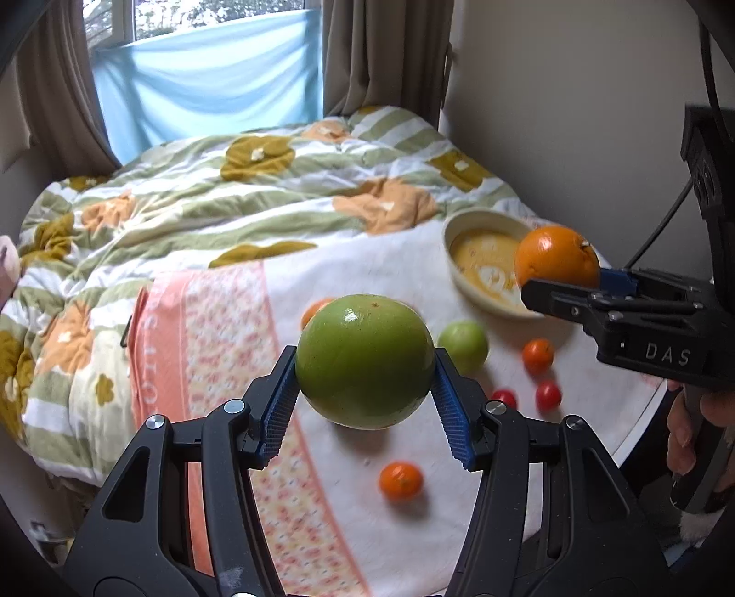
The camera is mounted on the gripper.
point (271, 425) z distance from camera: 7 cm
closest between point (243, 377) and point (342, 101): Point (243, 377)
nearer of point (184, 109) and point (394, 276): Point (394, 276)
